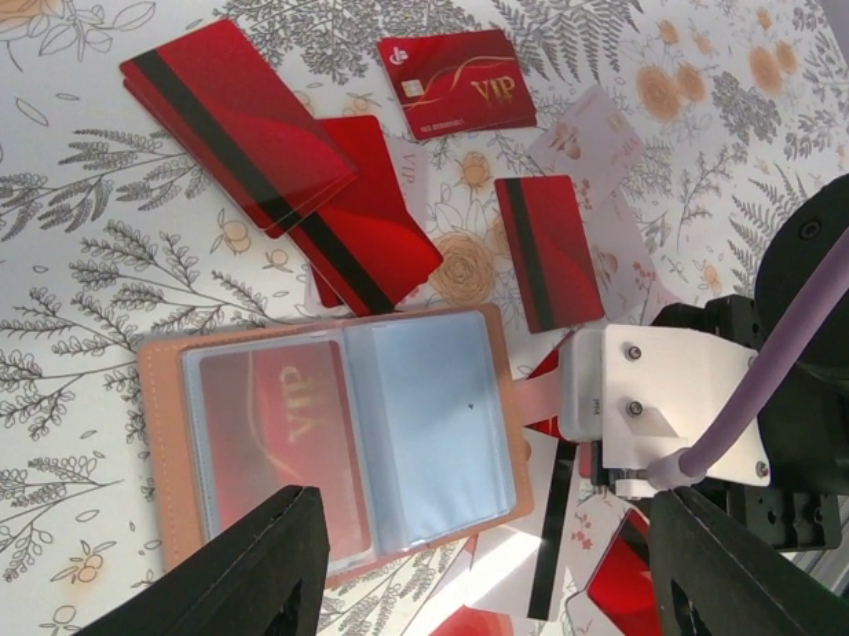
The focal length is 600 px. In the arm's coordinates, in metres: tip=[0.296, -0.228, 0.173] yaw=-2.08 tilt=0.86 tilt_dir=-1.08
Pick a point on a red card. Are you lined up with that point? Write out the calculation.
Red card: pixel (454, 72)
Going straight down, the gripper lands at: (269, 484)
Offset right in the picture: about 0.079 m
Offset up in the picture: about 0.210 m
Picture right, in the arm's axes = (cos(yaw), sin(yaw)) = (cos(-2.08), sin(-2.08)) = (-0.487, -0.873)
Picture up, in the arm's axes = (-sin(yaw), cos(yaw)) = (0.873, -0.487)
Move = offset right * picture right + offset up * picture up = 0.079 * (-0.487, -0.873) + 0.210 * (0.873, -0.487) = (0.145, -0.171) m
New position = tip + move = (0.296, -0.228) + (0.145, -0.171) = (0.441, -0.399) m
Distance to move = sqrt(0.145^2 + (-0.171)^2) = 0.224 m
Lined up (within 0.02 m)? 0.224 >= 0.02, so no
